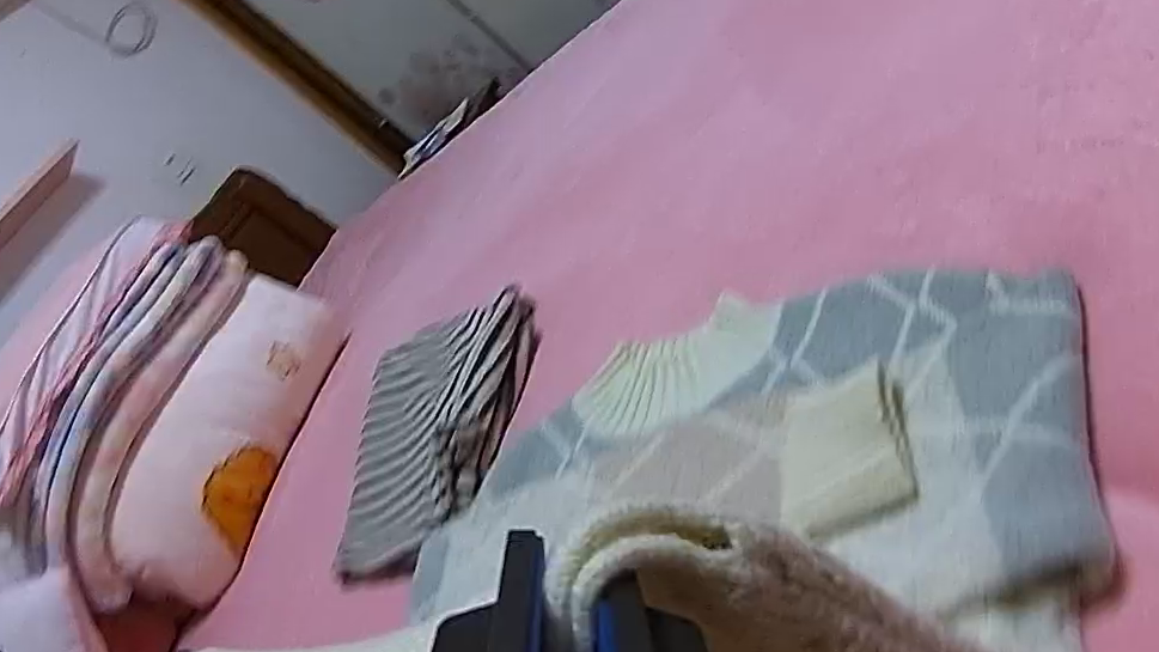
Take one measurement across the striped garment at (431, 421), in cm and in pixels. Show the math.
Real size ≈ 29.9 cm
Opposite edges: (372, 575), (477, 306)
Size in pixels = √((477 − 372)² + (575 − 306)²) = 289 px
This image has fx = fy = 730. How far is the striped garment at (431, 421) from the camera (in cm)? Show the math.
Depth = focal length × real size ÷ size in pixels = 730 × 29.9 ÷ 289 = 75.5 cm
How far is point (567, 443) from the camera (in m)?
0.545
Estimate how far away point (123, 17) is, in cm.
204.1
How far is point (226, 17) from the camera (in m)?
2.345
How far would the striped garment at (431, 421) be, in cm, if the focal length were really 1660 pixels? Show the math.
Depth = focal length × real size ÷ size in pixels = 1660 × 29.9 ÷ 289 = 171.7 cm
